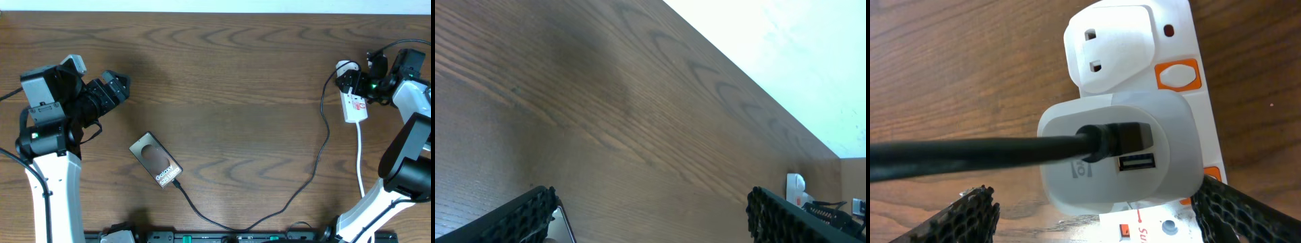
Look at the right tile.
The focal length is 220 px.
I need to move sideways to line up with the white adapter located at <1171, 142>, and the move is 1.3 inches right.
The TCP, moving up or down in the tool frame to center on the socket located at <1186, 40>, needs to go 2.4 inches up.
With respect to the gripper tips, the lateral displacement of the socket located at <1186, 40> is 2.0 inches right.
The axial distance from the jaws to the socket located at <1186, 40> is 1.7 inches.
